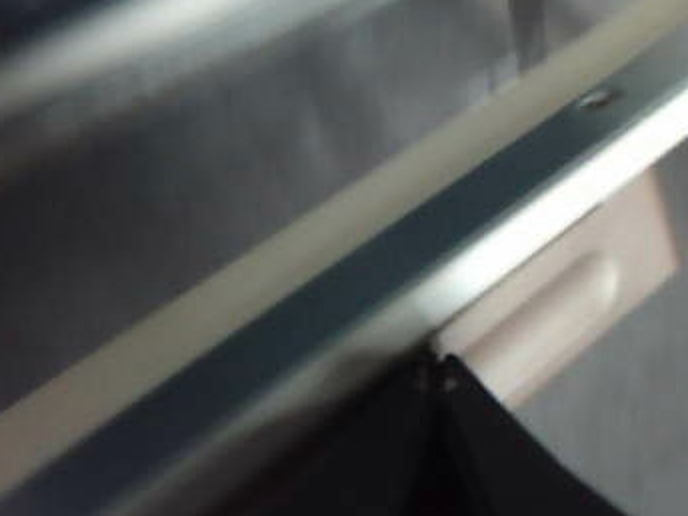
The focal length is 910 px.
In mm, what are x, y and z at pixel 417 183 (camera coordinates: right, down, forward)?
(12, -13, 155)

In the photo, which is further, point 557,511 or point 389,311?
point 389,311

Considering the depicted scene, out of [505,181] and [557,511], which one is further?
[505,181]

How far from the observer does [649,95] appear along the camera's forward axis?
0.475 feet

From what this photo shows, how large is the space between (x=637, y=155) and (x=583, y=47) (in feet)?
0.145

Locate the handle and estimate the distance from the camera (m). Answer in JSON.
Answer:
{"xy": [561, 303], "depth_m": 0.150}

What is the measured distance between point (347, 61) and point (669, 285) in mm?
141

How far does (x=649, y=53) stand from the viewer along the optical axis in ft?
0.519

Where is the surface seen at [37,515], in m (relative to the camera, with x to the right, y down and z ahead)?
(-0.038, 0.032, 0.120)

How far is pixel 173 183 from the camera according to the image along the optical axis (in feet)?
0.874

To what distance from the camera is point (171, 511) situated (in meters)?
0.118

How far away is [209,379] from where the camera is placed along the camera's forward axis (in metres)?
0.129

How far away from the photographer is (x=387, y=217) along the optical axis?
0.149 m

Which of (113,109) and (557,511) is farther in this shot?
(113,109)

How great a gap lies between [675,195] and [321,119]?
141 mm

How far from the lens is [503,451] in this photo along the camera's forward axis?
0.326 feet

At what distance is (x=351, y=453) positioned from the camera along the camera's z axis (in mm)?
101
